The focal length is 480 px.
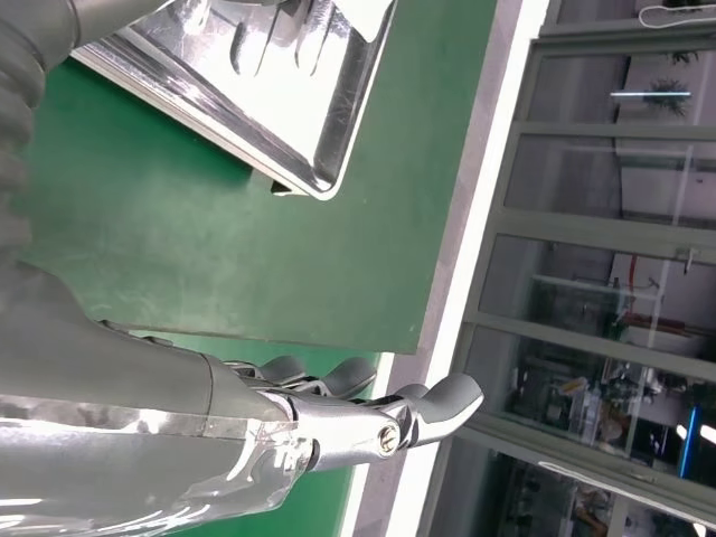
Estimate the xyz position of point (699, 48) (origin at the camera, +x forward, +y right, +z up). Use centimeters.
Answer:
(241.3, 171.1, 110.1)

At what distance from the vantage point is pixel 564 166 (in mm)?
2680

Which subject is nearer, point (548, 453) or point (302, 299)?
point (302, 299)

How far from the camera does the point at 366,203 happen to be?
1.733 ft

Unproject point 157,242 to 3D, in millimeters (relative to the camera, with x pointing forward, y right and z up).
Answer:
(325, -136, 18)

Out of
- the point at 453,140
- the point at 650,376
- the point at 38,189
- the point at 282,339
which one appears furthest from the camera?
the point at 650,376

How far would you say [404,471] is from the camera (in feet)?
7.57

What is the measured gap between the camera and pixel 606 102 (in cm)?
263.9

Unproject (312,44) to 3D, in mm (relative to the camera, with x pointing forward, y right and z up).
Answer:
(299, -28, 139)

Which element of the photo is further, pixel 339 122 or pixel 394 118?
pixel 394 118

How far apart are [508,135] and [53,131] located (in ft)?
9.01

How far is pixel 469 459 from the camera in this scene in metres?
2.52

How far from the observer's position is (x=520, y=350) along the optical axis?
2605 mm

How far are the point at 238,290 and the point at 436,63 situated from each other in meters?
0.39

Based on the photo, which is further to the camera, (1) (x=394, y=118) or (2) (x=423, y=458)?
(2) (x=423, y=458)

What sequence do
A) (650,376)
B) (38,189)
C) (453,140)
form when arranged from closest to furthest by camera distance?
(38,189) < (453,140) < (650,376)

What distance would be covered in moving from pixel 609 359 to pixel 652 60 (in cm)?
160.4

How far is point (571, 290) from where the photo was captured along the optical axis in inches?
99.02

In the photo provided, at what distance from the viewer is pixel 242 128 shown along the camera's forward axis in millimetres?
257

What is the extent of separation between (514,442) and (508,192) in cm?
135.8

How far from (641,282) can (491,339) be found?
0.79 meters

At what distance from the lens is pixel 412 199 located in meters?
0.60

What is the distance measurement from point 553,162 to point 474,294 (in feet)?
2.85
